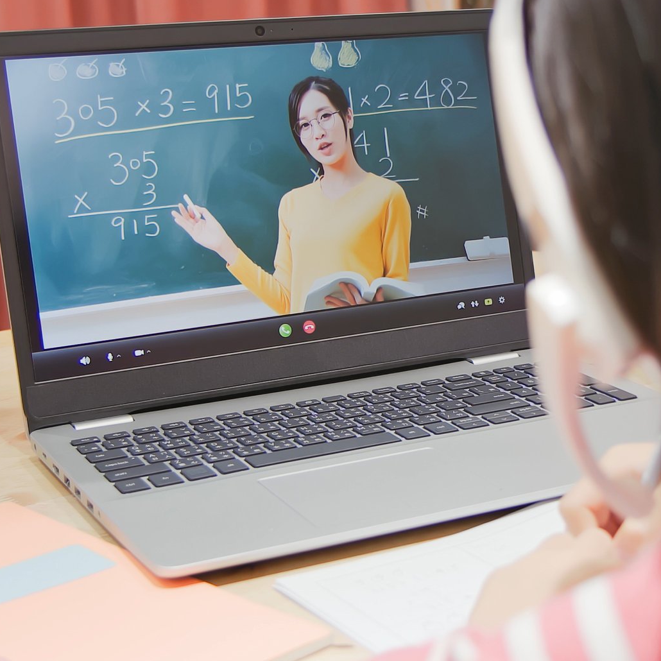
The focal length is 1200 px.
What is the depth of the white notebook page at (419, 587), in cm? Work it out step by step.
Edge pixels: (275, 589), (559, 509)
Real span: about 17.3 cm
Apparent span = sqrt((559 - 275)^2 + (589 - 509)^2) = 295 px
Depth = focal length * real span / apparent span = 1200 * 17.3 / 295 = 70.4 cm
